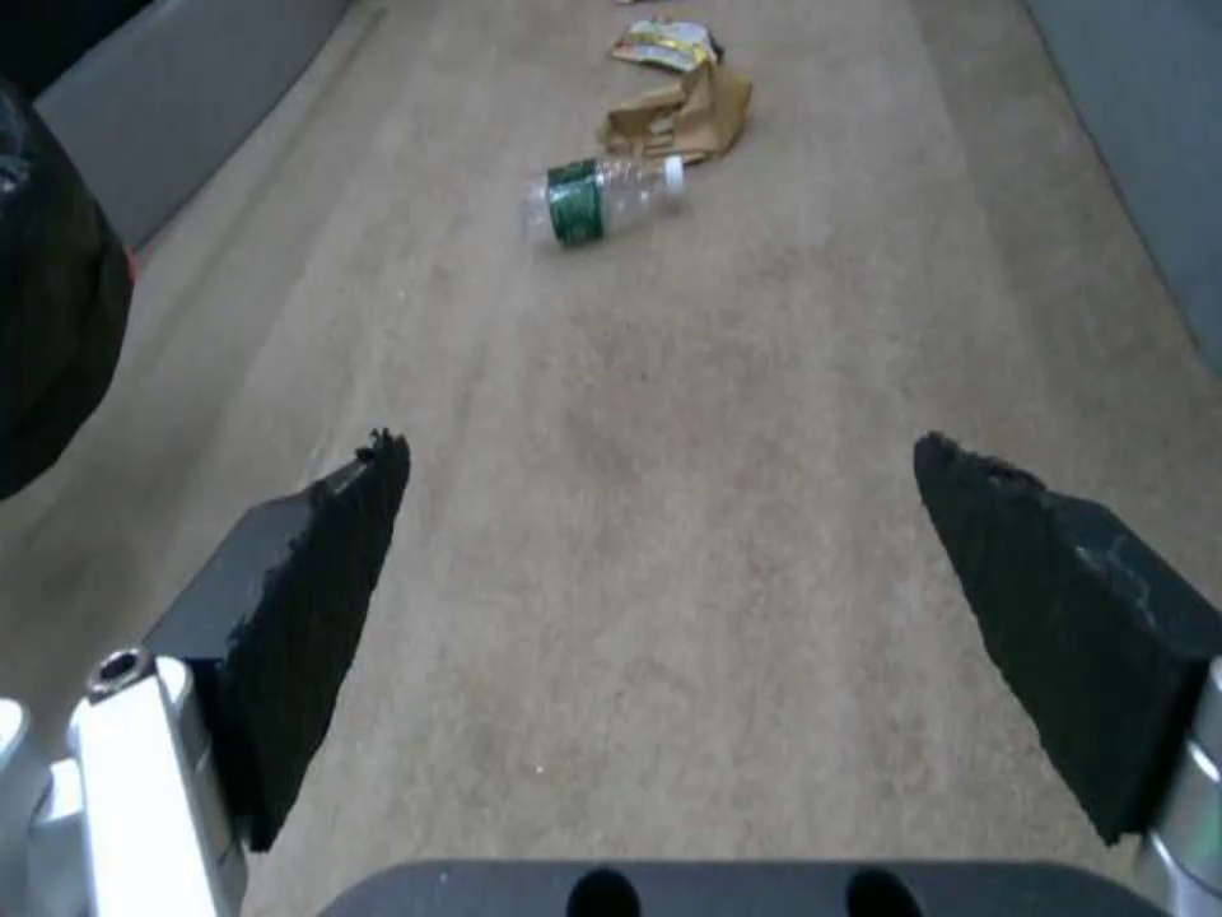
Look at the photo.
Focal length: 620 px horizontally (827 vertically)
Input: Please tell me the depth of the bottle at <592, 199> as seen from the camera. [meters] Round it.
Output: 0.65 meters
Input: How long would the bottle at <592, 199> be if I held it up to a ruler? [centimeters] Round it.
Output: 18 centimeters
